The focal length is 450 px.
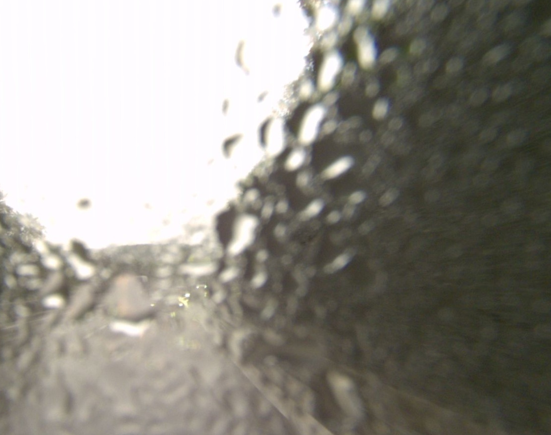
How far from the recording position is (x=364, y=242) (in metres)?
8.46

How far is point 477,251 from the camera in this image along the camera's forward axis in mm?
5676

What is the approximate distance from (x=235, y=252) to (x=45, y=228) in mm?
19534

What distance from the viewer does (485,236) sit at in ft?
18.6

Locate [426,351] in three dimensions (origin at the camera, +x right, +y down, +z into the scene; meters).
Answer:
(1.68, 1.60, 5.84)

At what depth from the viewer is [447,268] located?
6.08m

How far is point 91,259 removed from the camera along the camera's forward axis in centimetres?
6420

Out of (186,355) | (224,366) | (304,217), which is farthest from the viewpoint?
(304,217)

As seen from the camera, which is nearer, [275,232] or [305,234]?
[305,234]

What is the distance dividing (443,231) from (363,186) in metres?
2.96

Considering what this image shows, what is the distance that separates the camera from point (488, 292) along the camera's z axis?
535 cm

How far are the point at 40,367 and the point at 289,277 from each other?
265 inches

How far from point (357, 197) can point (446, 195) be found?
2787mm

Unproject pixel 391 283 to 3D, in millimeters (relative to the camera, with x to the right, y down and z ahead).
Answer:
(1548, 993, 7160)

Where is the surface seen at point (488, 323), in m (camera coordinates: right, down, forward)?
(2.00, 1.10, 5.18)

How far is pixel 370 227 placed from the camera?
27.6ft

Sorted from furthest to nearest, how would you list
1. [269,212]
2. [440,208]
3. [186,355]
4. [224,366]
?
[269,212] > [186,355] > [224,366] > [440,208]

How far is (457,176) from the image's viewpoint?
6.48 m

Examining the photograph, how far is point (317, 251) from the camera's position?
1084cm

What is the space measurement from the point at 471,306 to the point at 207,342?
8.37 m

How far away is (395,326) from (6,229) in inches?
1269

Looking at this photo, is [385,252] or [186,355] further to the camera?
[186,355]

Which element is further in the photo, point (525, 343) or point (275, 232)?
point (275, 232)
